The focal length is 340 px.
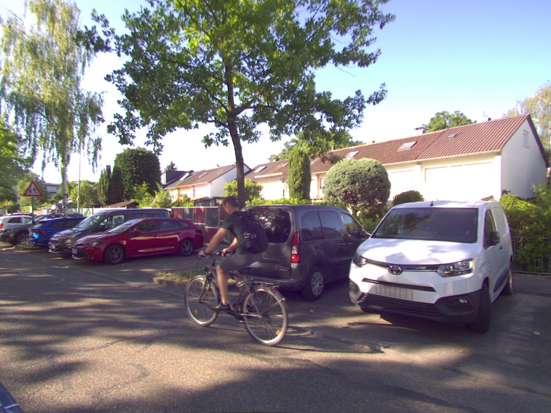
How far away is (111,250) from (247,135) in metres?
5.51

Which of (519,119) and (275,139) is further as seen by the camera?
(519,119)

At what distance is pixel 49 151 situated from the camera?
15816 millimetres

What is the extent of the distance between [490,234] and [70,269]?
35.9 ft

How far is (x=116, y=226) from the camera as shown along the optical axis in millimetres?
11941

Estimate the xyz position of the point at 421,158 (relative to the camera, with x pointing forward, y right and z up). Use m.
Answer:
(25.03, 10.31, 3.33)

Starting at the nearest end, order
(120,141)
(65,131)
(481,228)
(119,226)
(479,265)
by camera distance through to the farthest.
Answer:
(479,265)
(481,228)
(120,141)
(119,226)
(65,131)

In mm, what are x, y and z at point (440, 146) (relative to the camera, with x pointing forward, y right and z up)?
(25554, 11884, 4242)

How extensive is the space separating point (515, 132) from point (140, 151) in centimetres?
3174

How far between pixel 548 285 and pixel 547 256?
151cm

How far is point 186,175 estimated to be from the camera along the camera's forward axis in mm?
56835

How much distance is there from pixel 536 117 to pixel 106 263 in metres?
35.5

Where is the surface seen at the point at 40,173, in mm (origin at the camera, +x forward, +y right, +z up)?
(16776, -11922, 1624)

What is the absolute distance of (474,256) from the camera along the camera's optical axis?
450cm

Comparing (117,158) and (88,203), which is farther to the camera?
(117,158)

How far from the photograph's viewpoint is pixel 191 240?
12.7 metres

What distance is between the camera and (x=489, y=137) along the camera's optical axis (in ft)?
76.1

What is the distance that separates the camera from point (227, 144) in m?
9.82

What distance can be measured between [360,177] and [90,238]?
1359cm

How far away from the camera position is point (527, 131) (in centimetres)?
2474

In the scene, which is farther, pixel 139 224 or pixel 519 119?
pixel 519 119

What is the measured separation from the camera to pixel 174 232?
12282mm

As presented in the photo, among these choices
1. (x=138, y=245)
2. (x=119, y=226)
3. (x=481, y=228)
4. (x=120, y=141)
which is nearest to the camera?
(x=481, y=228)
